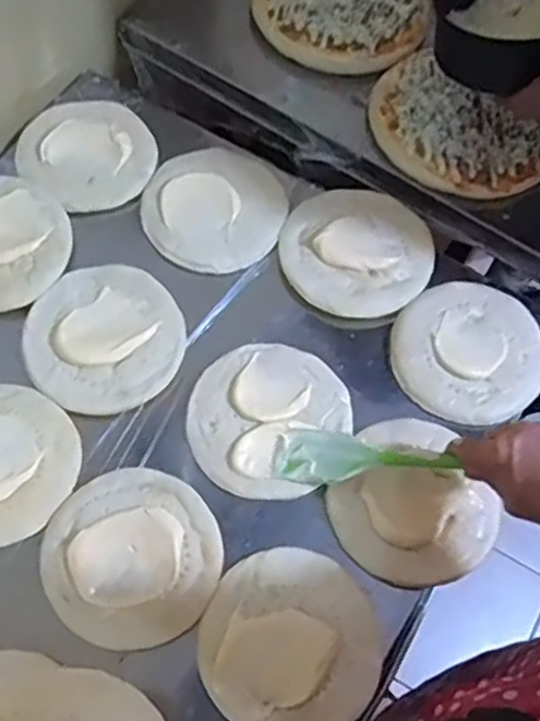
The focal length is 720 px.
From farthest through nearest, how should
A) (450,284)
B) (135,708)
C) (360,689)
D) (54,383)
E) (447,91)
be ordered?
(447,91)
(450,284)
(54,383)
(360,689)
(135,708)

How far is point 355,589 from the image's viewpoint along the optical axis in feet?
1.970

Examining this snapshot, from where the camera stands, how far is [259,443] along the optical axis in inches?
25.62

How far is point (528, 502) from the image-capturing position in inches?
20.34

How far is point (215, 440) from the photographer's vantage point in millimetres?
658

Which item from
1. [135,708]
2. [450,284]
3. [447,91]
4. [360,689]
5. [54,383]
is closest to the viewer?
[135,708]

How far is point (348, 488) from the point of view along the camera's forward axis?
2.056 ft

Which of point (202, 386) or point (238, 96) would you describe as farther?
point (238, 96)

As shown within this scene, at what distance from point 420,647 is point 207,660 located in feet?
3.033

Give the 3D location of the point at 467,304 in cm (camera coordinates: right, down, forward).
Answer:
(19.3, -5.3, 72.7)

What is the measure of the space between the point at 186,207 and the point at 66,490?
0.315 m

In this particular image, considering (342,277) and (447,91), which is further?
(447,91)

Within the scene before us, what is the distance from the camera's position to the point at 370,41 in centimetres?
86.2

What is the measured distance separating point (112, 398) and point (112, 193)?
0.239 meters

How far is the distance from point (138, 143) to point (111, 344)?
240 mm

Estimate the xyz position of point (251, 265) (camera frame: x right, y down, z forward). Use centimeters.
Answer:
(-2.0, -9.5, 74.6)

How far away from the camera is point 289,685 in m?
0.556

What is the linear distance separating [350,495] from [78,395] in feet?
0.875

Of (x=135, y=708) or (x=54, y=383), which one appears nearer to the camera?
(x=135, y=708)

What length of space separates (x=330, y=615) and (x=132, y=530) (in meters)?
0.180

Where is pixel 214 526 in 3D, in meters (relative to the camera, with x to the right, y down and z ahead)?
(-0.048, 0.144, 0.615)

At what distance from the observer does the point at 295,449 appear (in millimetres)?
647

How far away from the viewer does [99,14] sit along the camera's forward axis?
84.8cm
